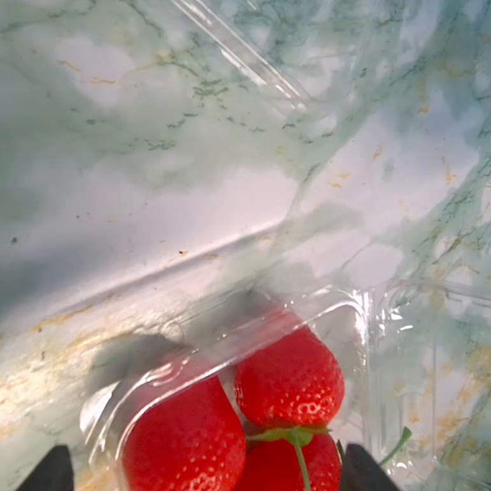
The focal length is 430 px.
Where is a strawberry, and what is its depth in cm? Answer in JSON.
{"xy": [185, 449], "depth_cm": 13.4}
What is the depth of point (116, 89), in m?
0.129
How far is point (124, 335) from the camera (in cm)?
14.2
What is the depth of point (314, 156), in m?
0.177
